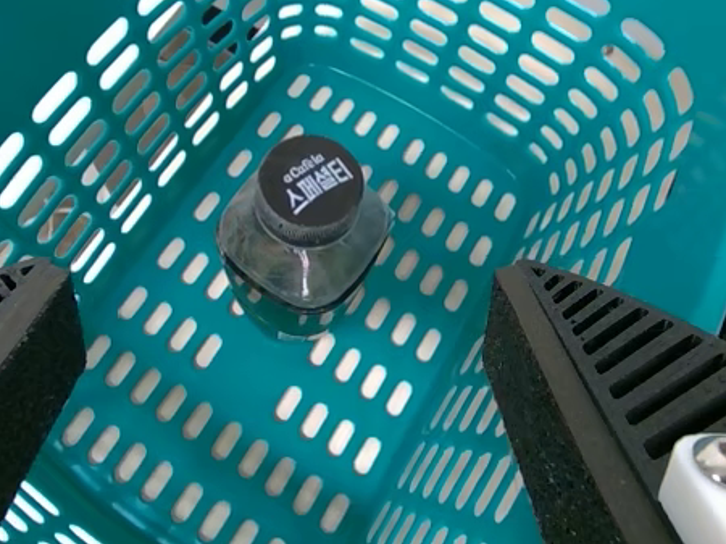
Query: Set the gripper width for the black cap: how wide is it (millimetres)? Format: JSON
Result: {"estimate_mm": 38}
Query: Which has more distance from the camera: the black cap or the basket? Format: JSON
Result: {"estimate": "basket"}
